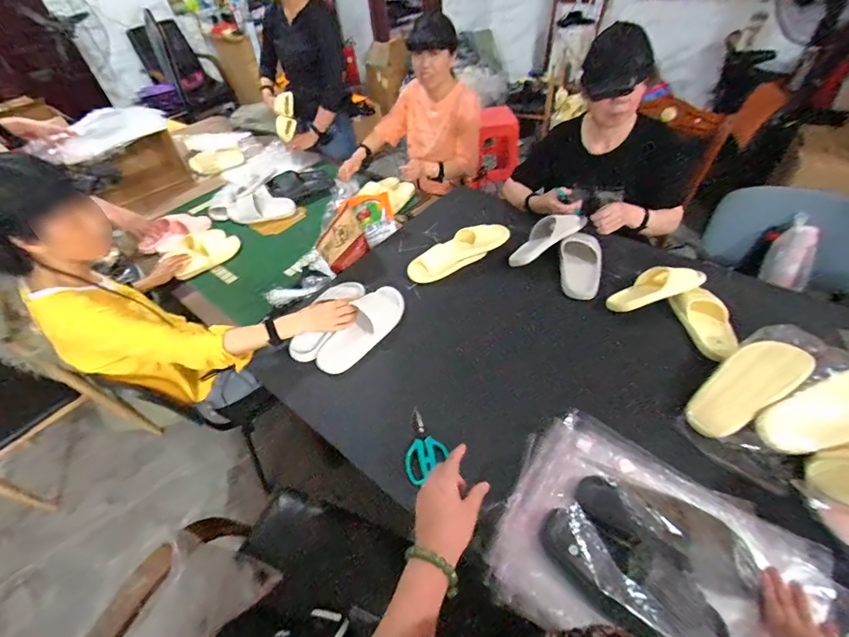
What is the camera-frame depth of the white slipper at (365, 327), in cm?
96.0
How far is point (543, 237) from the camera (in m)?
1.061
